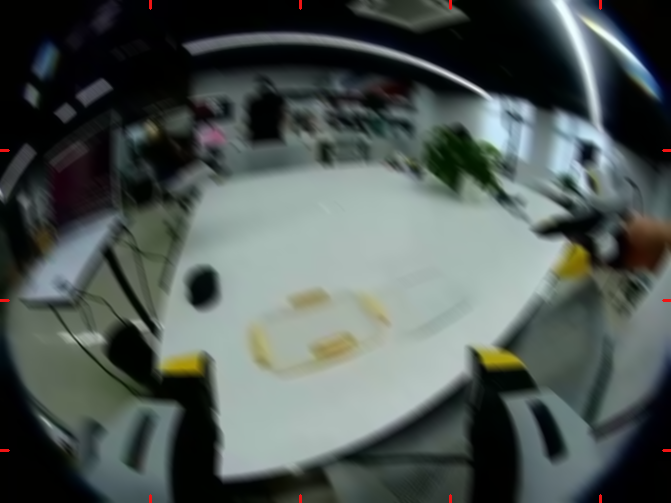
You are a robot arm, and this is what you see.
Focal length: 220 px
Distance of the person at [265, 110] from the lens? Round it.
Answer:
approx. 200cm
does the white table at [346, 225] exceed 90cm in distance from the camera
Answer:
no
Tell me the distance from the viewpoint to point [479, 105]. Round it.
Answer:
approx. 394cm
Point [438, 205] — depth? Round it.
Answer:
approx. 77cm
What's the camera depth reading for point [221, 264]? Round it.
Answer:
approx. 44cm
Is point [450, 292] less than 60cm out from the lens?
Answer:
yes
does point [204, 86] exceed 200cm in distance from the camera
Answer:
yes
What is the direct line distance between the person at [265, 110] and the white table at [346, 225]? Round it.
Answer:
approx. 222cm
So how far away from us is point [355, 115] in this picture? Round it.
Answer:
approx. 443cm
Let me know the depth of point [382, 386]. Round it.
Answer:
approx. 25cm
